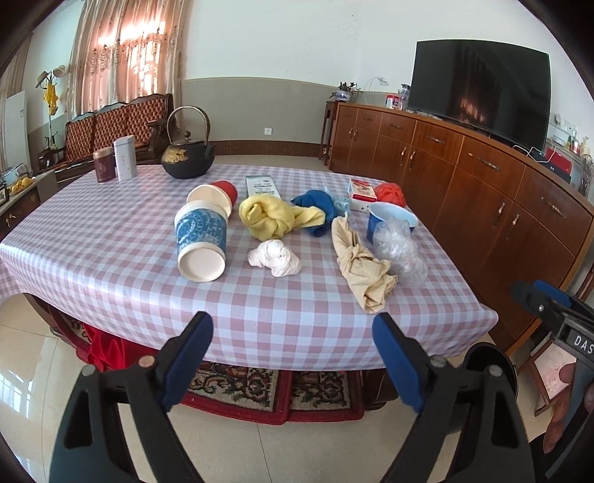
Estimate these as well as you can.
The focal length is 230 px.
- Camera distance of the pink-checked table at (111, 260)? A rough figure will do.
- 253 mm
- Give me the range from the camera to the spot at (123, 230). A rough figure will do.
- 317 mm
- Work out how far the white crumpled tissue at (276, 258) is from the camera's viewpoint. A rough figure will do.
- 253 mm
- Okay, how far behind the tipped blue-patterned paper cup at (200, 242) does the blue bowl at (389, 219) sit? A rough figure will do.
- 62 mm
